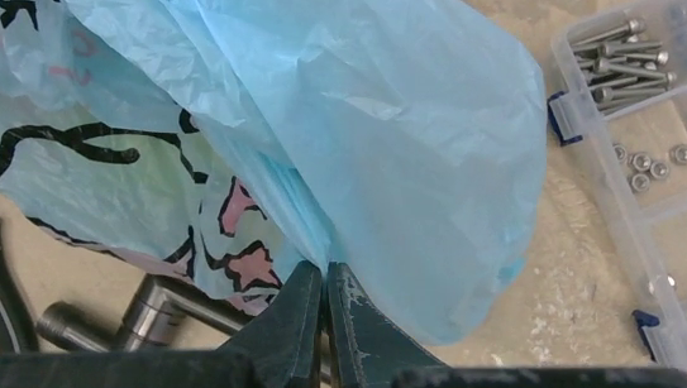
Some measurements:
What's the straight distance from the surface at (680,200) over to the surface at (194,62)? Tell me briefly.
Around 27.2 cm.
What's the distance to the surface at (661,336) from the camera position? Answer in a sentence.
It's about 25.9 cm away.
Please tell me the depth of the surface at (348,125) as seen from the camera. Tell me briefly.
12.0 cm, roughly.
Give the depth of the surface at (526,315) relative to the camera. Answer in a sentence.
It's about 28.7 cm away.
